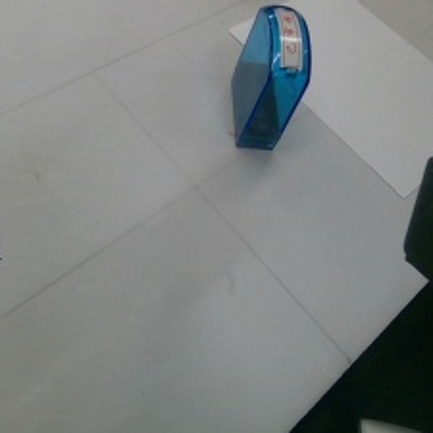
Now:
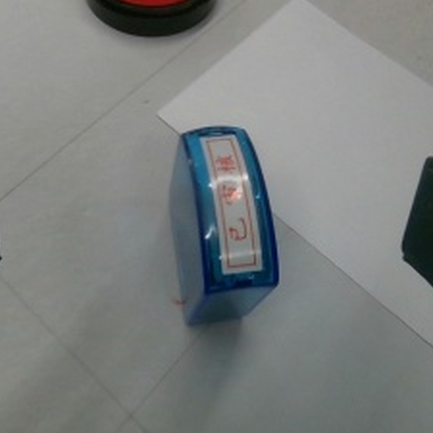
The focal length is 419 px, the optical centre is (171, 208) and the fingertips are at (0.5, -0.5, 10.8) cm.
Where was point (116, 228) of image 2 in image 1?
[195, 87]
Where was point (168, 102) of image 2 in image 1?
[237, 24]
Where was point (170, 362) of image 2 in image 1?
[223, 164]
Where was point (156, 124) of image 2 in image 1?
[227, 37]
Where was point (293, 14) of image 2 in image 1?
out of view
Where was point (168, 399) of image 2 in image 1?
[220, 182]
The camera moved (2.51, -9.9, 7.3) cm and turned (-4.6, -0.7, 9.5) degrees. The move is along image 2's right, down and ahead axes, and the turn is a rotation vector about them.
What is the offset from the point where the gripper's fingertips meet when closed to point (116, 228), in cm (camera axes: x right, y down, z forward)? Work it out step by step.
Same point in image 1: (195, 87)
Lens distortion: small
Without the rotation = (195, 87) rotated by (4.6, 0.7, -9.5) degrees = (177, 47)
Disparity in y = 47 - 228 = -181 px
Pixels from centre = 47 - 208 = -161 px
Depth = (focal length · move down - pixels from centre · move ahead) / disparity = (419 · (-9.9) - (-161) · 7.3) / (-181) = (-4148.1 - (-1175.3)) / (-181) = -2972.8 / (-181) = 16.4 cm
Right of the camera = (x - centre x) · depth / focal length = (116 - 171) · 16.4 / 419 = -2.2 cm
Down from the camera = (y - centre y) · depth / focal length = (228 - 208) · 16.4 / 419 = 0.8 cm
From the fingertips = (right, down, depth) - fingertips = (-2.2, 0.8, 16.4) - (0.5, -0.5, 10.8) = (-2.7, 1.3, 5.6) cm
Between the fingers? no
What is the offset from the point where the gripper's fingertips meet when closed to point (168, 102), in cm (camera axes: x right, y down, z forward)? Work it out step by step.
Same point in image 1: (237, 24)
Lens distortion: small
Without the rotation = (237, 24) rotated by (4.6, 0.7, -9.5) degrees = (210, -27)
Disparity in y = -27 - 102 = -129 px
Pixels from centre = -27 - 208 = -235 px
Depth = (focal length · move down - pixels from centre · move ahead) / disparity = (419 · (-9.9) - (-235) · 7.3) / (-129) = (-4148.1 - (-1715.5)) / (-129) = -2432.6 / (-129) = 18.9 cm
Right of the camera = (x - centre x) · depth / focal length = (168 - 171) · 18.9 / 419 = -0.1 cm
Down from the camera = (y - centre y) · depth / focal length = (102 - 208) · 18.9 / 419 = -4.8 cm
From the fingertips = (right, down, depth) - fingertips = (-0.1, -4.8, 18.9) - (0.5, -0.5, 10.8) = (-0.6, -4.3, 8.1) cm
Between the fingers? no
